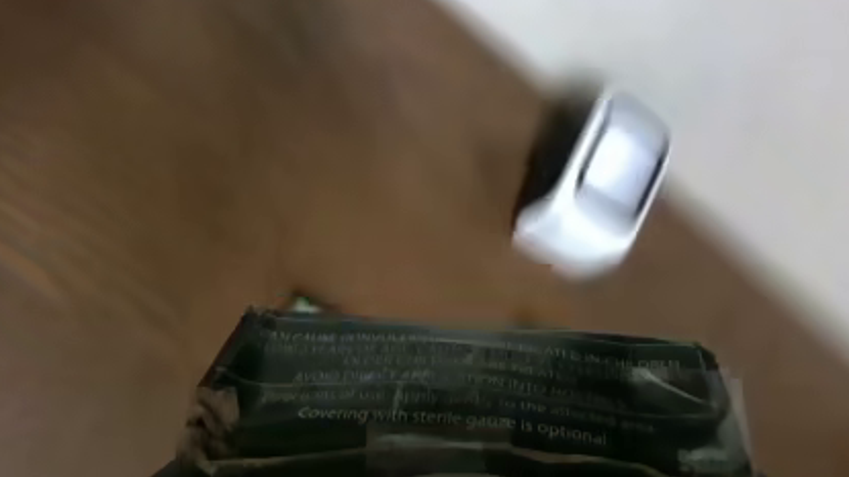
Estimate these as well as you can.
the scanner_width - 11.4 cm
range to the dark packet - 7.1 cm
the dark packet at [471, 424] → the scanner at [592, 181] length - 46.4 cm
